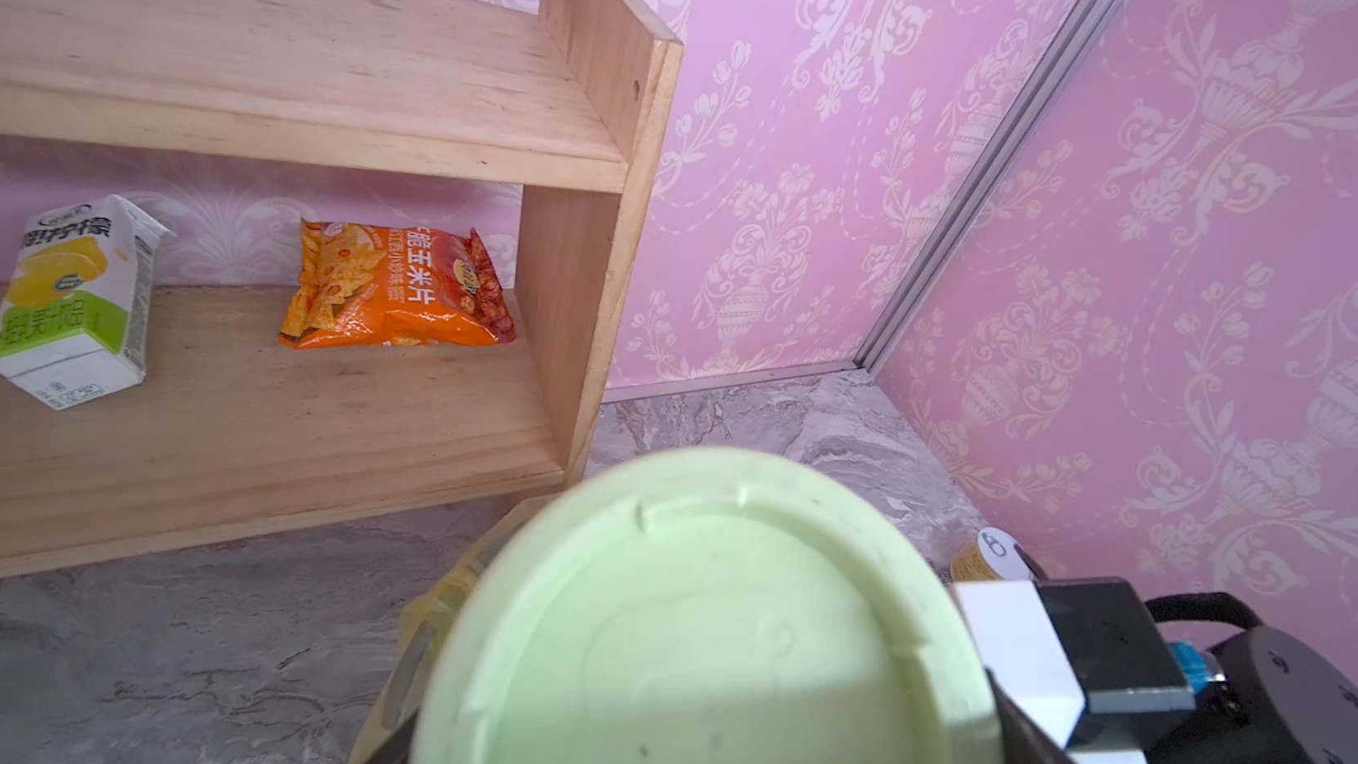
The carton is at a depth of 30.2 cm.
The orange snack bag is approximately 8.8 cm in width.
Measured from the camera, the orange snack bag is 39.7 cm away.
